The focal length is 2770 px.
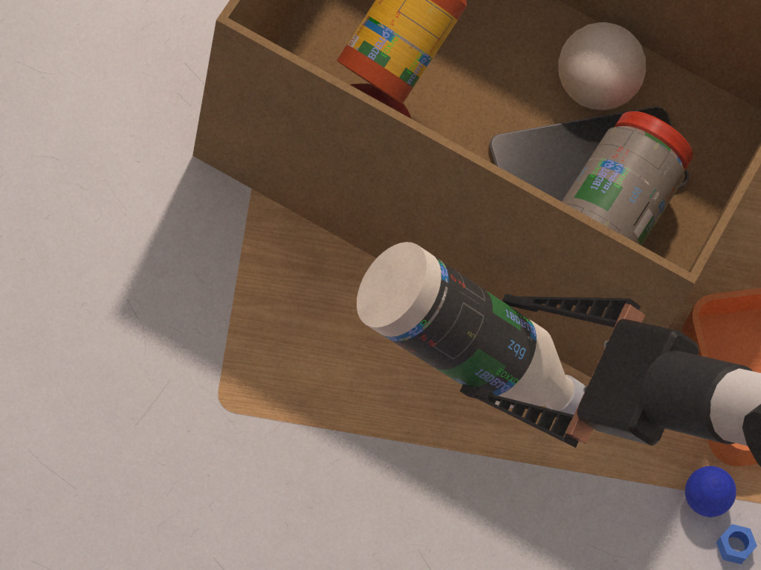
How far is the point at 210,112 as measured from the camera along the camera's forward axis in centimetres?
216.1

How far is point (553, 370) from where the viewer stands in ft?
6.476

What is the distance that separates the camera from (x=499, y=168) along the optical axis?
2.020 m

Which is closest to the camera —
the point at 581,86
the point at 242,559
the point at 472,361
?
the point at 472,361

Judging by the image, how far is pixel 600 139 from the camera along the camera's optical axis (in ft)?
7.489

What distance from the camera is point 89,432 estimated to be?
212.6cm

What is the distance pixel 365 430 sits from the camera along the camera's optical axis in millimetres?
2158

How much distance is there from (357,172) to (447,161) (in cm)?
10.7

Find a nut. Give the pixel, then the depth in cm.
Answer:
(740, 534), 215.8 cm

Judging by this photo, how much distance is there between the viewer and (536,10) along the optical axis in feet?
7.663

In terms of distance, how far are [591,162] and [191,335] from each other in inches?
13.63

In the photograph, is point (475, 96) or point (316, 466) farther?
point (475, 96)

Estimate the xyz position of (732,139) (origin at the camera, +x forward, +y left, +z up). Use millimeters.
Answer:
(2310, -293, 121)

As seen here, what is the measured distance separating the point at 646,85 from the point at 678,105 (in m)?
0.032

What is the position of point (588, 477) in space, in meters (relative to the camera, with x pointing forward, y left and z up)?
(2.169, -0.163, -0.151)

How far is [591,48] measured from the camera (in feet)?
7.375

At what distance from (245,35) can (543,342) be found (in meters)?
0.318
